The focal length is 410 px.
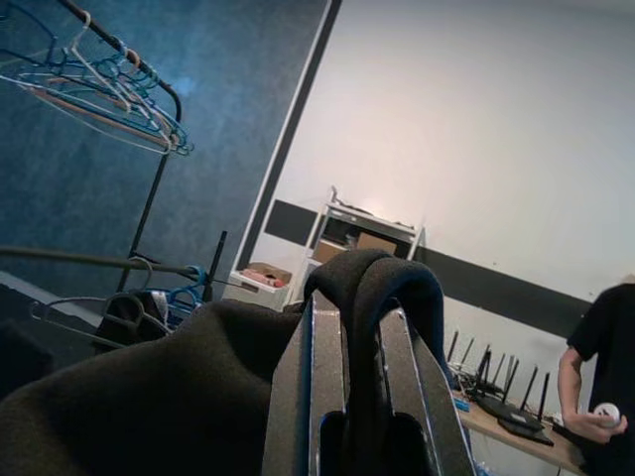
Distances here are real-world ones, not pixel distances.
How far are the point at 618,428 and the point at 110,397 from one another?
1.272 meters

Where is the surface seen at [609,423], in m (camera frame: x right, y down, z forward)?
(0.725, 0.471, 0.997)

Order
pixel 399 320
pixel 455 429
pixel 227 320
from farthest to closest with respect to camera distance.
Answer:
pixel 227 320
pixel 399 320
pixel 455 429

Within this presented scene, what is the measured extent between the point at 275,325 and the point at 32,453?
0.227 feet

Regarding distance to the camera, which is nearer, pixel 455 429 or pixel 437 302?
pixel 455 429

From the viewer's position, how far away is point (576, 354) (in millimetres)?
1148

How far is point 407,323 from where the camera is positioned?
8.7cm

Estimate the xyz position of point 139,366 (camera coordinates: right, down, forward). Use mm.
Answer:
(-51, 37, 113)

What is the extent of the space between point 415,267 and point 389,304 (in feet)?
0.053

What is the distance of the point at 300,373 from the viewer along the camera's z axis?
2.88 inches

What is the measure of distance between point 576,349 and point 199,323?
1.324 meters

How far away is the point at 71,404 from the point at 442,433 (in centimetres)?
9.9

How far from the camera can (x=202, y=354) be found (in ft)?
0.389

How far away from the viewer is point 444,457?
0.066m

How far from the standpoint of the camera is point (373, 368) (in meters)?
0.082

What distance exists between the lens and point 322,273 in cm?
10.4

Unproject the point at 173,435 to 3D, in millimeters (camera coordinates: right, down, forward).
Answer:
(-40, 55, 109)

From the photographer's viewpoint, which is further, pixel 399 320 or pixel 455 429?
pixel 399 320

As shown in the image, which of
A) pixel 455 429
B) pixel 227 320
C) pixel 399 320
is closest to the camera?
pixel 455 429

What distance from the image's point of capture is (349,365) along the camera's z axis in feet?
0.268

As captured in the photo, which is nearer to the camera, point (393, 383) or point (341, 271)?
point (393, 383)

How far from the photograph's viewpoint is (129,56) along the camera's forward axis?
904mm
